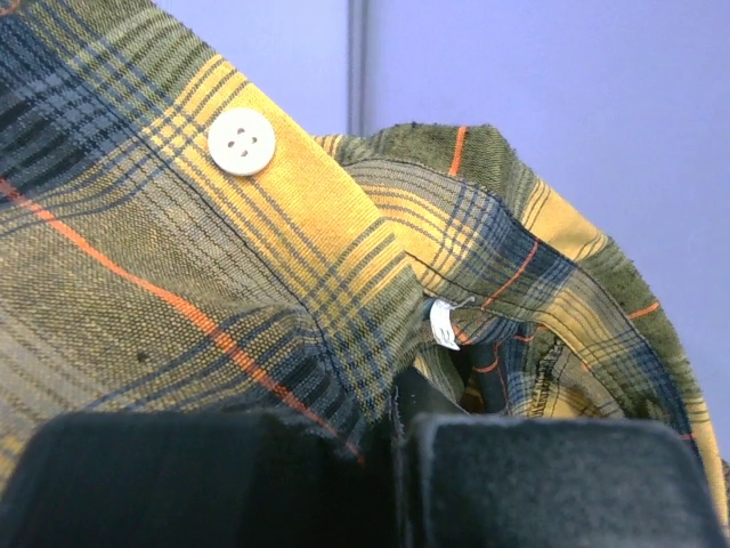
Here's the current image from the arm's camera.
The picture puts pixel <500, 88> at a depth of 47 cm.
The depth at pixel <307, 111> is 72 cm.
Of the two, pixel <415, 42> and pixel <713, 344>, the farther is pixel <415, 42>.
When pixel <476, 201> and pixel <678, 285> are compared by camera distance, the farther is pixel <678, 285>.
